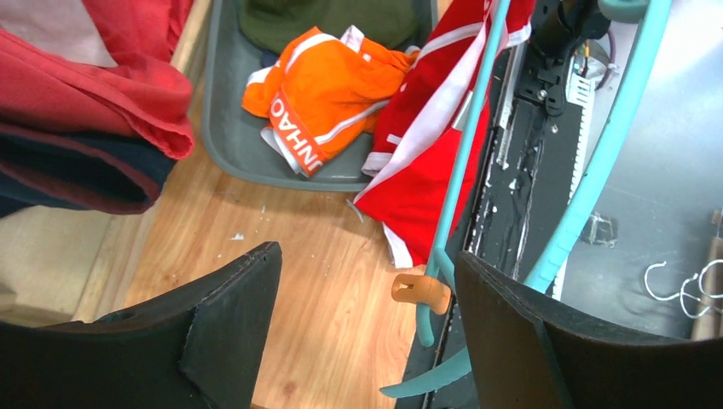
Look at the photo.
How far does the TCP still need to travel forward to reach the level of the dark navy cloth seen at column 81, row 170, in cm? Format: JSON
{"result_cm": 7.1}
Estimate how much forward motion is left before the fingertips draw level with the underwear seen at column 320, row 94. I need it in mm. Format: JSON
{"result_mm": 260}
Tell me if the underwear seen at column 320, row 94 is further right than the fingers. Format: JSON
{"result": false}
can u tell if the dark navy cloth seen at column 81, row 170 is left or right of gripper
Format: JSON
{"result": "left"}
